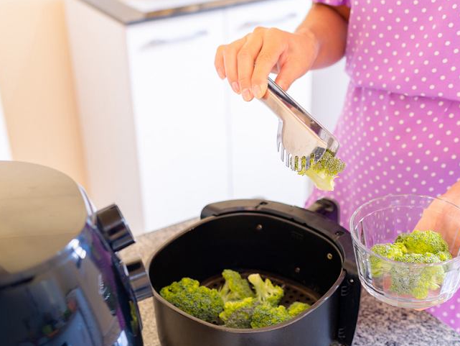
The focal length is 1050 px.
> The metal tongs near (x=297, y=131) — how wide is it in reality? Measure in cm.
5.2 cm
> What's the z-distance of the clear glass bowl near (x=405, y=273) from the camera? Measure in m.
1.115 m
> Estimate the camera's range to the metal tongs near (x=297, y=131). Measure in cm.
116.0 cm
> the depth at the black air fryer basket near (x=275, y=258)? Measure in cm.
130.1 cm
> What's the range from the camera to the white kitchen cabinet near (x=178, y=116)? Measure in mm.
2563 mm
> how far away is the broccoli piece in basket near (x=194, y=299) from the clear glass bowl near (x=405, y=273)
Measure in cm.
23.5 cm
